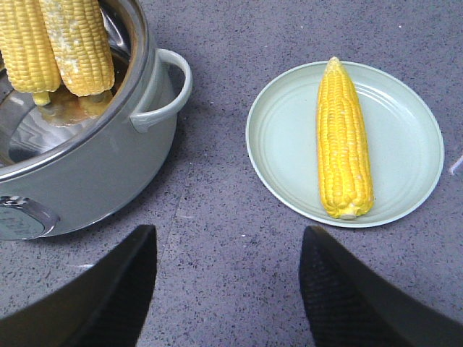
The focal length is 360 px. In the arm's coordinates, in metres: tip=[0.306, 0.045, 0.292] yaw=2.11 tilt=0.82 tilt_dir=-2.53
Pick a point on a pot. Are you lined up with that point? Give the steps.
Pot: at (69, 173)
Going straight down, the gripper lands at: (246, 304)
Offset right in the picture ≈ -0.128 m
Offset up in the picture ≈ 0.082 m
Picture right, in the arm's axes = (cos(yaw), sin(yaw)) = (cos(2.11), sin(2.11)) = (-0.513, 0.858)
Picture up, in the arm's axes = (-sin(yaw), cos(yaw)) = (-0.858, -0.513)
Move = offset right × picture right + offset up × picture up = -0.128 × (-0.513, 0.858) + 0.082 × (-0.858, -0.513) = (-0.005, -0.152) m
Target = tip + move = (0.306, 0.045) + (-0.005, -0.152) = (0.301, -0.107) m
Length of the move = √((-0.005)² + (-0.152)²) = 0.152 m
Lined up (within 0.02 m)? 0.152 ≥ 0.02, so no
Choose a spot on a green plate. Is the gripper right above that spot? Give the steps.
Green plate: at (406, 144)
Going straight down, the gripper lands at: (246, 304)
Offset right in the picture ≈ 0.169 m
Offset up in the picture ≈ 0.159 m
Picture right, in the arm's axes = (cos(yaw), sin(yaw)) = (cos(2.11), sin(2.11)) = (-0.513, 0.858)
Picture up, in the arm's axes = (-sin(yaw), cos(yaw)) = (-0.858, -0.513)
Move = offset right × picture right + offset up × picture up = 0.169 × (-0.513, 0.858) + 0.159 × (-0.858, -0.513) = (-0.223, 0.063) m
Target = tip + move = (0.306, 0.045) + (-0.223, 0.063) = (0.083, 0.108) m
Length of the move = √((-0.223)² + 0.063²) = 0.232 m
Lined up (within 0.02 m)? 0.232 ≥ 0.02, so no
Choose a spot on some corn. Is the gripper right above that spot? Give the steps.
Corn: at (344, 176)
Going straight down, the gripper lands at: (246, 304)
Offset right in the picture ≈ 0.091 m
Offset up in the picture ≈ 0.105 m
Picture right, in the arm's axes = (cos(yaw), sin(yaw)) = (cos(2.11), sin(2.11)) = (-0.513, 0.858)
Picture up, in the arm's axes = (-sin(yaw), cos(yaw)) = (-0.858, -0.513)
Move = offset right × picture right + offset up × picture up = 0.091 × (-0.513, 0.858) + 0.105 × (-0.858, -0.513) = (-0.137, 0.024) m
Target = tip + move = (0.306, 0.045) + (-0.137, 0.024) = (0.169, 0.069) m
Length of the move = √((-0.137)² + 0.024²) = 0.139 m
Lined up (within 0.02 m)? 0.139 ≥ 0.02, so no
